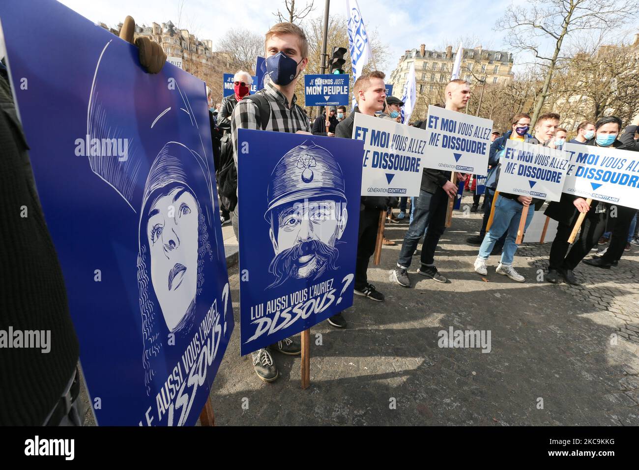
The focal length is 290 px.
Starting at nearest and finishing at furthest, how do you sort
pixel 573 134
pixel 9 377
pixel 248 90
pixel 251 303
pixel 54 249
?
pixel 9 377 < pixel 54 249 < pixel 251 303 < pixel 248 90 < pixel 573 134

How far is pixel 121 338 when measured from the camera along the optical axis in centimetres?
90

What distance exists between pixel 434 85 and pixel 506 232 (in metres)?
41.4

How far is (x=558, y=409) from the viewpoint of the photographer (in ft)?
7.14

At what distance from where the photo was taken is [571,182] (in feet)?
14.0

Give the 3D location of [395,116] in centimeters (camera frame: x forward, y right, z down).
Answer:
(605, 159, -247)

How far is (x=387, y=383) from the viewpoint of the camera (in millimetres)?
2285

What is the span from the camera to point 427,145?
3457mm

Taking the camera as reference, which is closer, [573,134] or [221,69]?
[573,134]

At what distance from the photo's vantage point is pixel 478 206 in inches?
369

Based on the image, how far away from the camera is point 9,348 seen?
0.53m

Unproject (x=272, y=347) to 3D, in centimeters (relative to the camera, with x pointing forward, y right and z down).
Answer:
(260, -42, 101)

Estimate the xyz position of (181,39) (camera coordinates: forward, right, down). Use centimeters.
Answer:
(1025, -488, -690)

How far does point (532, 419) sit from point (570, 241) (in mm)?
3211

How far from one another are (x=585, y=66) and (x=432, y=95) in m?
30.1

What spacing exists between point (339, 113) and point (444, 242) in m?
6.60

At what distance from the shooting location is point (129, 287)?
0.92 meters

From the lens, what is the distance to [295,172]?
5.49 ft

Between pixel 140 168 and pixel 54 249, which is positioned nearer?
pixel 54 249

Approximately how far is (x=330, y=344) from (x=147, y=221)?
210cm

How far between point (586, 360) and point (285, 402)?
2861 mm

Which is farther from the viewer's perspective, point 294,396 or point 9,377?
point 294,396

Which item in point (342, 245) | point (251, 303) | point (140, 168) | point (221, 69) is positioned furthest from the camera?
point (221, 69)
